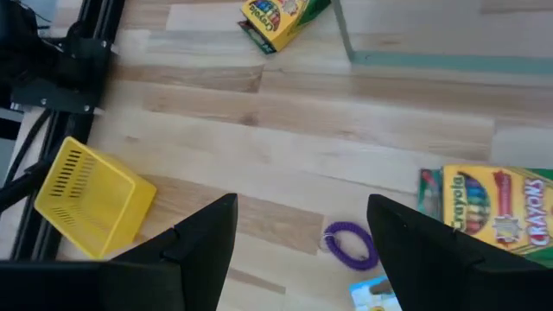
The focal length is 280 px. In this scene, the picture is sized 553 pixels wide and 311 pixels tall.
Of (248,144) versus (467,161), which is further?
(248,144)

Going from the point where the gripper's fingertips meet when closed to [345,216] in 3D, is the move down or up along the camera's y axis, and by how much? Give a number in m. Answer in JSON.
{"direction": "down", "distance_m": 0.047}

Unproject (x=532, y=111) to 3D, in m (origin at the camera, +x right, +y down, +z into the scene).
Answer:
(0.243, -0.043, 0.264)

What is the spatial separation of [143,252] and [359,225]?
27.4cm

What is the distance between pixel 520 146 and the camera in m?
0.263

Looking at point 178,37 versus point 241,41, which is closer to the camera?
point 241,41

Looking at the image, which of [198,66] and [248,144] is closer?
[248,144]

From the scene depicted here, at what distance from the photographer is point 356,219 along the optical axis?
30.4 cm

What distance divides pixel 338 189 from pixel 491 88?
18.4cm

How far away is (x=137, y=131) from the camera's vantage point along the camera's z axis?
42.8cm

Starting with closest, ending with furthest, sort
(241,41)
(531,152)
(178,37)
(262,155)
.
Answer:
(531,152), (262,155), (241,41), (178,37)

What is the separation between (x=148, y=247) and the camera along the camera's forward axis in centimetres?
6.3

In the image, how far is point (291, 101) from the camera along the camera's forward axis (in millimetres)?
350

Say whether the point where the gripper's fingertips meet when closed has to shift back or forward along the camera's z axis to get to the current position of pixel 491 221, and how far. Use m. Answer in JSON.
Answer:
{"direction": "forward", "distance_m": 0.124}

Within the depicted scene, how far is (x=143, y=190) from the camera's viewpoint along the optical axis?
1.213 feet

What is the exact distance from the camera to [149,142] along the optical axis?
0.417 meters

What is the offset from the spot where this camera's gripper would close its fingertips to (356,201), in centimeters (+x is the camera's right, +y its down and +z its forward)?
(7.7, 3.1, 19.8)

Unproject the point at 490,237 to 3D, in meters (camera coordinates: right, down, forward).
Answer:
(0.177, 0.067, 0.231)

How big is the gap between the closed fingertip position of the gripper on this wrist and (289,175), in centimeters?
22.7

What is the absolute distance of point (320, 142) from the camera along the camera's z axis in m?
0.330

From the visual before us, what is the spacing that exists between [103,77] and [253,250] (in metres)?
0.369

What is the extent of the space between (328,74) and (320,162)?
10.7 cm

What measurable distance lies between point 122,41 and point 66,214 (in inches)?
11.45

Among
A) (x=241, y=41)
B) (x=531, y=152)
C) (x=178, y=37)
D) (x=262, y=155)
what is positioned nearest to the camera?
(x=531, y=152)

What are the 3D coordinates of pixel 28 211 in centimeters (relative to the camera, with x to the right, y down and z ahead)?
(-40.9, 8.9, 45.7)

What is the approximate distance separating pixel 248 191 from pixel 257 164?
3.5 cm

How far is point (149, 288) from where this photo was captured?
0.153ft
